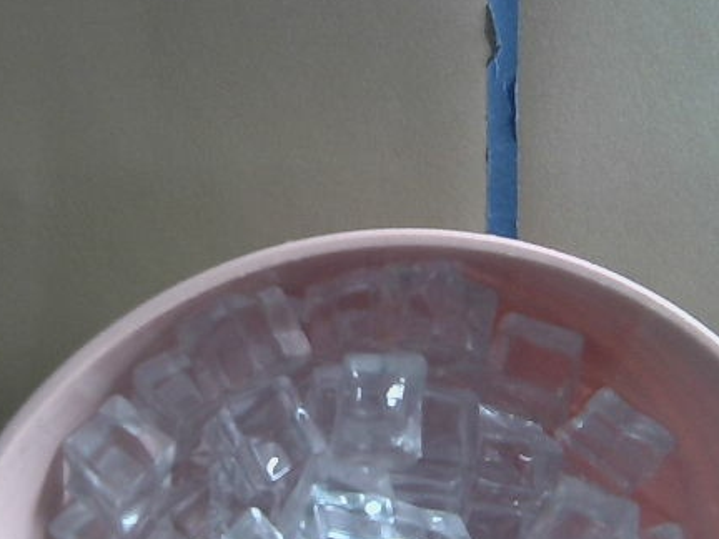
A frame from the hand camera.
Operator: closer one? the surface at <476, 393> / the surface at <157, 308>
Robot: surface at <157, 308>
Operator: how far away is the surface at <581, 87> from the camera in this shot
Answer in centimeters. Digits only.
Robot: 25.6
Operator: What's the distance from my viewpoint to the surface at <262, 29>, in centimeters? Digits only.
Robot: 24.3
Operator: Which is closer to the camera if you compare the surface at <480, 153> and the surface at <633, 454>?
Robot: surface at <633, 454>
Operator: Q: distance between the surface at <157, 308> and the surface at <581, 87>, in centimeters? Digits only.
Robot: 16.9
